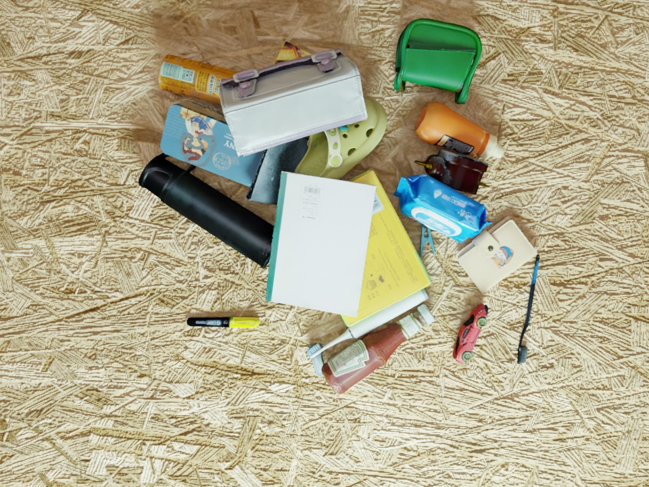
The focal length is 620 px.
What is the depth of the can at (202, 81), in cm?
99.4
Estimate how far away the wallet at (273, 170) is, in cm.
98.6
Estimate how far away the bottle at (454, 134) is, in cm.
100.1
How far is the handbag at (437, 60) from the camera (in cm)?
98.9
